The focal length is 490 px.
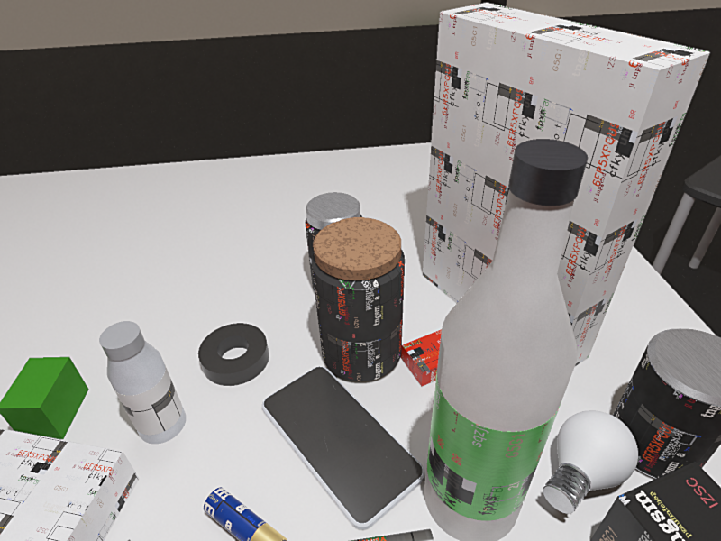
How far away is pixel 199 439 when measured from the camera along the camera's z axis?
0.449 meters

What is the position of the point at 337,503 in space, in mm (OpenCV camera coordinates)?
(-18, 186, 393)

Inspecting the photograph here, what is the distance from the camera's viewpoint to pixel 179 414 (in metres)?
0.449

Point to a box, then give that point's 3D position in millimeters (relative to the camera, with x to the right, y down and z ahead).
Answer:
(554, 96), at (144, -129, 365)

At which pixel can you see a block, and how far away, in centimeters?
[44,397], 42.9 centimeters

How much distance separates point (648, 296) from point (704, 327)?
0.064 metres

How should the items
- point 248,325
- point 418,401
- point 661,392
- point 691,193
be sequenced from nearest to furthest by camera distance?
point 661,392, point 418,401, point 248,325, point 691,193

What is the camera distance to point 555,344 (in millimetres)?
252

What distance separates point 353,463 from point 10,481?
0.264 m

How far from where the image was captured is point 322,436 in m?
0.438

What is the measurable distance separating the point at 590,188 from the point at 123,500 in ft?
1.453

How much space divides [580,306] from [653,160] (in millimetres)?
131

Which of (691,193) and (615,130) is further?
(691,193)

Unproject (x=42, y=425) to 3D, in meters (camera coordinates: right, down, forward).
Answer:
(-0.282, 0.137, 0.438)

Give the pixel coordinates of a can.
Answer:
(675, 401)

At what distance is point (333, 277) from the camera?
0.416 meters

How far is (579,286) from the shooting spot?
16.21 inches

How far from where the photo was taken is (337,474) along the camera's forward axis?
410 mm

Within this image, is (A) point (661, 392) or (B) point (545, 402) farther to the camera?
(A) point (661, 392)

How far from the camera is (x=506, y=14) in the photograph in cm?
41.4
